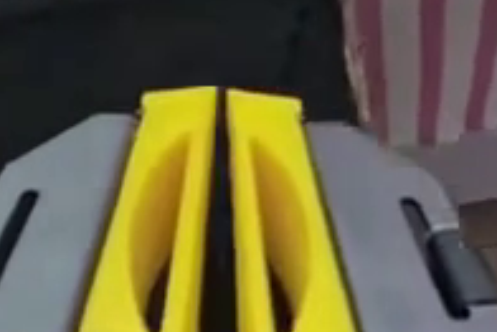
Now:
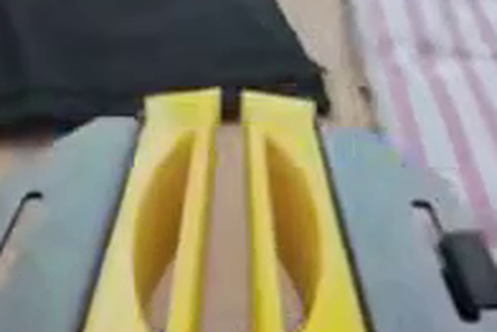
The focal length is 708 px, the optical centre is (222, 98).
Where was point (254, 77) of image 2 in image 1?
out of view
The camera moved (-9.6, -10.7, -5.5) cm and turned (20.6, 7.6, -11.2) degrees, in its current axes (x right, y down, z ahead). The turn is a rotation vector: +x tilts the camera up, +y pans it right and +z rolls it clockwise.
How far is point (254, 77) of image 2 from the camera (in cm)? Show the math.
Same point in image 1: out of view, so can't triangulate
Depth by eye ≈ 53.6 cm
